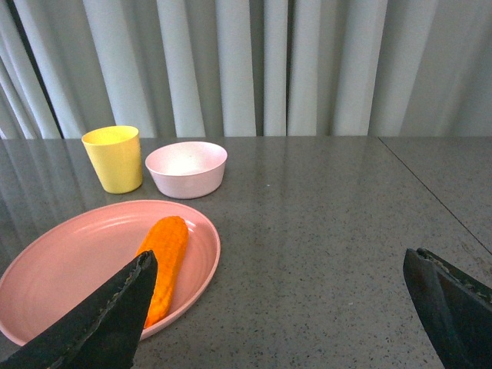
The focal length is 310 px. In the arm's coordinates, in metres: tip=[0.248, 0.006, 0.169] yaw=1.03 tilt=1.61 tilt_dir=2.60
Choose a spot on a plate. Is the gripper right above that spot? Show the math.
Plate: pixel (78, 255)
Going straight down, the gripper lands: below the image
Gap right in the image: about -0.196 m
Gap up in the image: about 0.181 m
Image right, in the arm's axes = (cos(yaw), sin(yaw)) = (cos(1.03), sin(1.03)) = (0.515, 0.857)
Image up, in the arm's axes = (-sin(yaw), cos(yaw)) = (-0.857, 0.515)
Move = gap right * image right + gap up * image up = -0.196 * (0.515, 0.857) + 0.181 * (-0.857, 0.515) = (-0.256, -0.075) m
Target = tip + move = (0.248, 0.006) + (-0.256, -0.075) = (-0.008, -0.069) m
Length of the move = sqrt((-0.256)^2 + (-0.075)^2) = 0.267 m
Lined up (within 0.02 m)? 0.267 >= 0.02, so no
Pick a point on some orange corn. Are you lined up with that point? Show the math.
Orange corn: pixel (166, 238)
Going straight down, the gripper lands: below the image
Gap right in the image: about -0.091 m
Gap up in the image: about 0.167 m
Image right, in the arm's axes = (cos(yaw), sin(yaw)) = (cos(1.03), sin(1.03)) = (0.515, 0.857)
Image up, in the arm's axes = (-sin(yaw), cos(yaw)) = (-0.857, 0.515)
Move = gap right * image right + gap up * image up = -0.091 * (0.515, 0.857) + 0.167 * (-0.857, 0.515) = (-0.190, 0.008) m
Target = tip + move = (0.248, 0.006) + (-0.190, 0.008) = (0.058, 0.014) m
Length of the move = sqrt((-0.190)^2 + 0.008^2) = 0.190 m
Lined up (within 0.02 m)? 0.190 >= 0.02, so no
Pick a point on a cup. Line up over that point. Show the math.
Cup: pixel (111, 146)
Going straight down, the gripper lands: below the image
Gap right in the image: about -0.188 m
Gap up in the image: about 0.306 m
Image right, in the arm's axes = (cos(yaw), sin(yaw)) = (cos(1.03), sin(1.03)) = (0.515, 0.857)
Image up, in the arm's axes = (-sin(yaw), cos(yaw)) = (-0.857, 0.515)
Move = gap right * image right + gap up * image up = -0.188 * (0.515, 0.857) + 0.306 * (-0.857, 0.515) = (-0.359, -0.004) m
Target = tip + move = (0.248, 0.006) + (-0.359, -0.004) = (-0.111, 0.002) m
Length of the move = sqrt((-0.359)^2 + (-0.004)^2) = 0.359 m
Lined up to begin with (within 0.02 m)? 0.359 >= 0.02, so no
